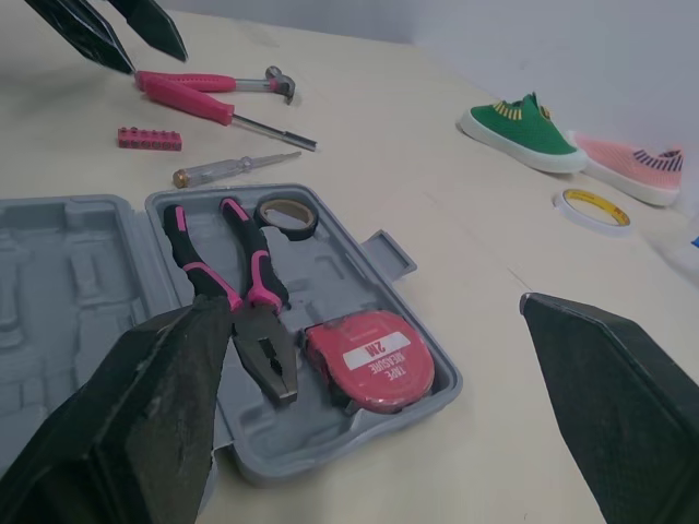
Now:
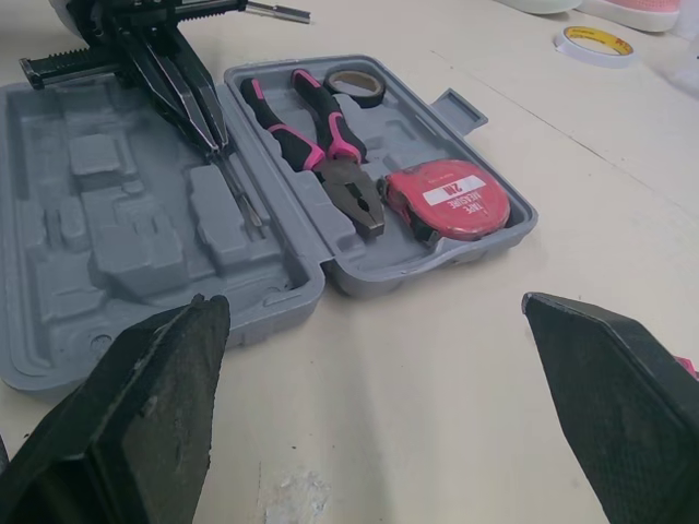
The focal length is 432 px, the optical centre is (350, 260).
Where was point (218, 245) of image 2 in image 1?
hidden
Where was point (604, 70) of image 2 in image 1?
[598, 236]
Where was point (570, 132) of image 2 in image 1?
hidden
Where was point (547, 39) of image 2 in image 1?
[547, 198]
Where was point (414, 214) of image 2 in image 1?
[332, 379]
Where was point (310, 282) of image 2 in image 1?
hidden
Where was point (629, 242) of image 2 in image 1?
hidden
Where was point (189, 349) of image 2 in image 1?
on the gripper
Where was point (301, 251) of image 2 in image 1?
hidden
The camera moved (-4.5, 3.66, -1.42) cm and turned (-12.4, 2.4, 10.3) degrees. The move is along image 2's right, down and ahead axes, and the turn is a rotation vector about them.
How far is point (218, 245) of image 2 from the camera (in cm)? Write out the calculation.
Match in image 1: hidden, so can't triangulate
Depth by eye ≈ 20.0 cm
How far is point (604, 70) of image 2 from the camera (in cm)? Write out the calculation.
Match in image 1: (598, 236)
Lens distortion: small
Without the rotation = (598, 236) rotated by (12.4, -2.4, -10.3) degrees = (569, 97)
Shift in x = 569 - 604 = -35 px
Pixels from centre = 569 - 350 = 219 px
Depth = (focal length × move right - pixels from centre × move ahead) / shift = (432 × (-4.5) - 219 × (-1.42)) / (-35) = (-1944 - (-310.98)) / (-35) = -1633.02 / (-35) = 46.7 cm
